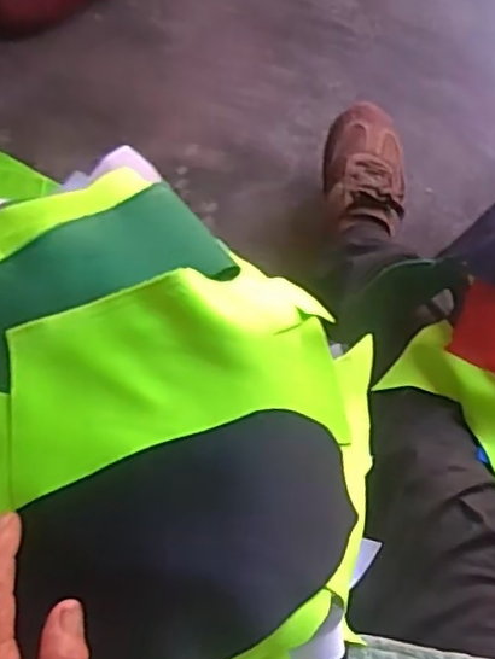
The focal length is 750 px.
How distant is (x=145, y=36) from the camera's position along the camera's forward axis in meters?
1.001

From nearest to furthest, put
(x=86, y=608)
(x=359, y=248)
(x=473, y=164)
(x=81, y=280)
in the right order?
(x=86, y=608)
(x=81, y=280)
(x=359, y=248)
(x=473, y=164)

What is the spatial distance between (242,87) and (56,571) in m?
0.736

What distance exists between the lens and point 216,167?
94.8 centimetres

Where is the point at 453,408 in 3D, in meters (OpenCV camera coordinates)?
(0.162, 0.063, 0.576)

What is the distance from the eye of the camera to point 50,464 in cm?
39.6

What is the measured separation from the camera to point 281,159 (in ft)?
3.114

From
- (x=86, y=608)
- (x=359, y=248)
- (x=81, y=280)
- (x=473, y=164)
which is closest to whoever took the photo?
(x=86, y=608)

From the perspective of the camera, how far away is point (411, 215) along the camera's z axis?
91.8 cm

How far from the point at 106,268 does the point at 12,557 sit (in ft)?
0.522

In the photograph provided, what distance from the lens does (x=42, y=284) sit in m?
0.421

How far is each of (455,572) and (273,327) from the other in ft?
0.700

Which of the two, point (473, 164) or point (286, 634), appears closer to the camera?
point (286, 634)

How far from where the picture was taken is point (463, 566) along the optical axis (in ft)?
1.559

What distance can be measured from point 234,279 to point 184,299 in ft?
0.140

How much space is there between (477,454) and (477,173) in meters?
0.493

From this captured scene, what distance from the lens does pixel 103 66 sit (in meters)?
0.995

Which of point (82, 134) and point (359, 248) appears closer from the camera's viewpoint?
point (359, 248)

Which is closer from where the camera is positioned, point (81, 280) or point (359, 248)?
point (81, 280)

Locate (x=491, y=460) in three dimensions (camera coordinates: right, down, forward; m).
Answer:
(0.180, 0.096, 0.531)

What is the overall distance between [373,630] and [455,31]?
78.6 centimetres

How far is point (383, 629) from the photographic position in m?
0.463

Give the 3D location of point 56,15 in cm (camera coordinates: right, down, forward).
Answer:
(-22.9, -37.5, 101.2)
